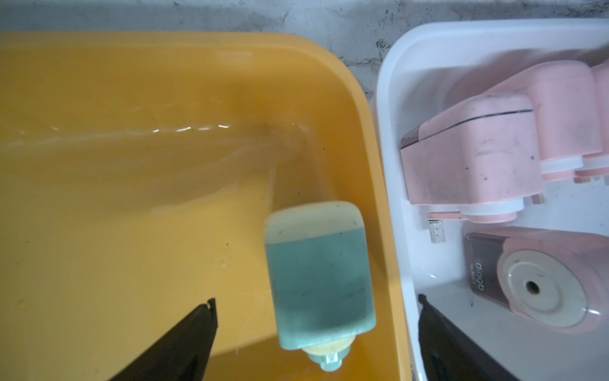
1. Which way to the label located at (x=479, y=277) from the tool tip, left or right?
Right.
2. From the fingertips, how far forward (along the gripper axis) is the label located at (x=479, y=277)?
7.6 centimetres.
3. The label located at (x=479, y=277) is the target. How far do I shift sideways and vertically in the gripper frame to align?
Right by 15.0 centimetres, then down by 6.1 centimetres.
